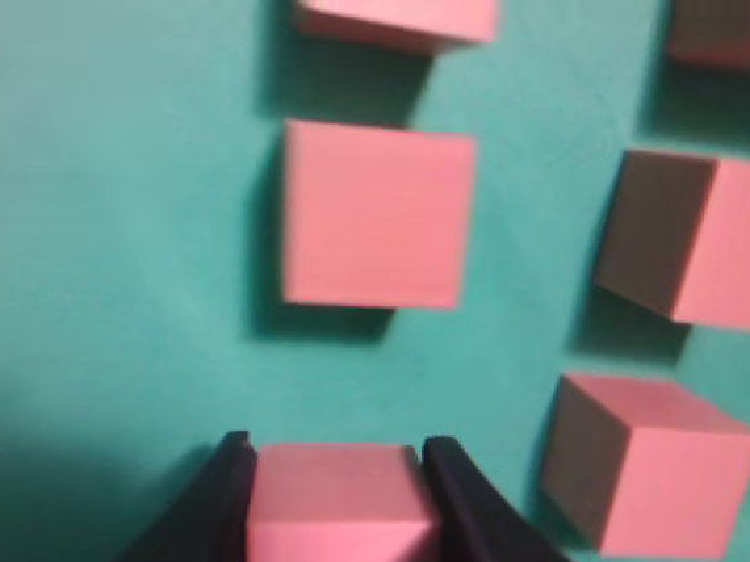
teleop here, will the pink cube @ [376, 197] fit between the pads at 0.81 inches open?
Answer: No.
What is the distance between the camera and the pink cube @ [376, 197]? No need to be exact.
Answer: 4 inches.
